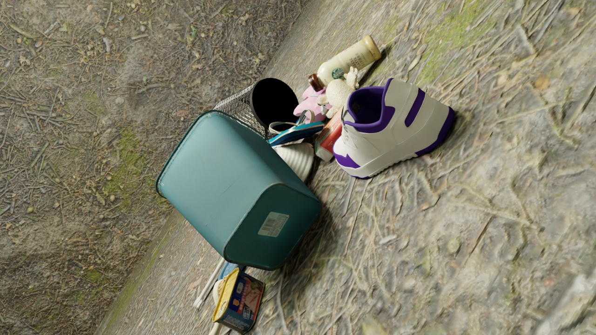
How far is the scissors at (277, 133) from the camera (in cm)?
115.2
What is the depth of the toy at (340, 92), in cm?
89.5
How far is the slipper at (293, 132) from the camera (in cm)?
94.5
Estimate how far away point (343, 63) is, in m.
0.906
